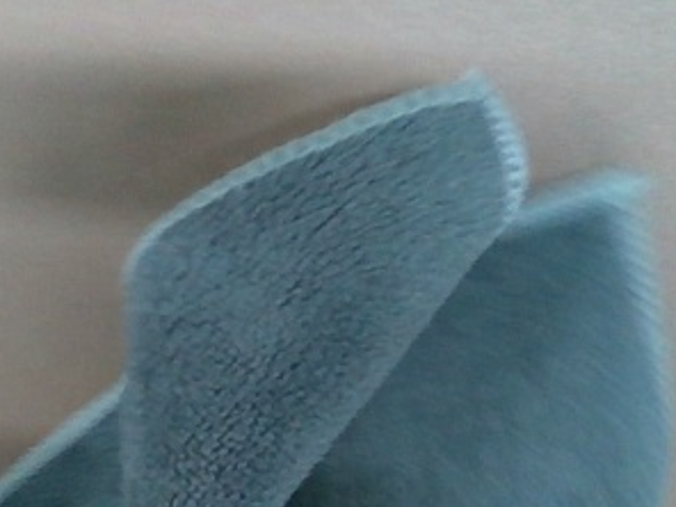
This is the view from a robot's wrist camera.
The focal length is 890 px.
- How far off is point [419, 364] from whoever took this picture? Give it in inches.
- 8.0 in
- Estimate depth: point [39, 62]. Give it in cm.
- 20.2 cm
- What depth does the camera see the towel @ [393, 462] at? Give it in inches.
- 7.8 in
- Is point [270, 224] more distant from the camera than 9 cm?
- yes
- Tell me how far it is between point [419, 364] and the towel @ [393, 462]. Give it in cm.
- 2.3 cm
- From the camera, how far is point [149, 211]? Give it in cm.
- 21.0 cm
